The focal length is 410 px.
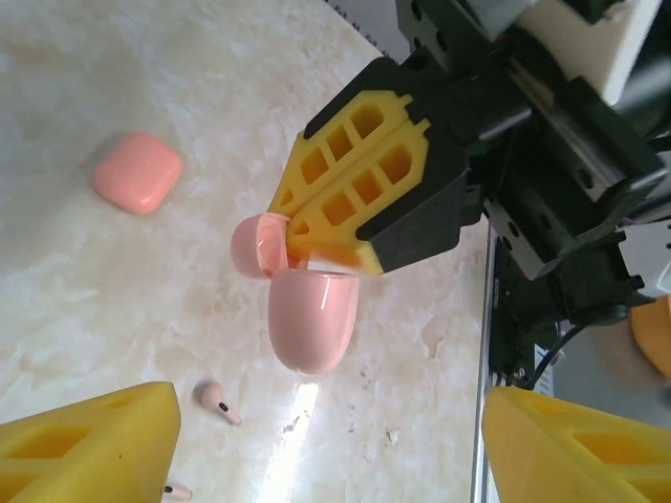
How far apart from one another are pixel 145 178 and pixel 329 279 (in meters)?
0.217

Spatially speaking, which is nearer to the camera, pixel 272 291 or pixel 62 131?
pixel 272 291

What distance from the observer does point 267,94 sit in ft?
1.333

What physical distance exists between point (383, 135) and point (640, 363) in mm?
779

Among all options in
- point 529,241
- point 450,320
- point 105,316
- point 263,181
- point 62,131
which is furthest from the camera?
point 450,320

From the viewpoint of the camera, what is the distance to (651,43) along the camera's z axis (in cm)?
11.5

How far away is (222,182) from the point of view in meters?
0.340

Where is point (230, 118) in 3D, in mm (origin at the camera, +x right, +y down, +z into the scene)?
(-88, -122, 369)

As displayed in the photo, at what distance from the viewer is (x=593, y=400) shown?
55.3 centimetres

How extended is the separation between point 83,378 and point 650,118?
0.289 m

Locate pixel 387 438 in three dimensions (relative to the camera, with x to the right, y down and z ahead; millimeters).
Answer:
(49, 153, 342)

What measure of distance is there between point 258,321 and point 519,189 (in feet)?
0.739

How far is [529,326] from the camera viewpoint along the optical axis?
48.6cm

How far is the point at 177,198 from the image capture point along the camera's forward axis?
31.1 centimetres

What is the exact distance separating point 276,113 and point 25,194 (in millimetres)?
227

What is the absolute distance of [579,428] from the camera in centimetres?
6.9

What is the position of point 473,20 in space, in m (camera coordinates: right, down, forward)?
(0.043, -0.069, 0.120)

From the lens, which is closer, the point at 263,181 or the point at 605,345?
the point at 263,181

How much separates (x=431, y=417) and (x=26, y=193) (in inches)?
14.22

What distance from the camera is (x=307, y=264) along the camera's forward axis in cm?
14.5

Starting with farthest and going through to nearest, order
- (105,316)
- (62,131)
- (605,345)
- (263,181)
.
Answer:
(605,345) → (263,181) → (62,131) → (105,316)

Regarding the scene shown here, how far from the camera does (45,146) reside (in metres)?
0.270
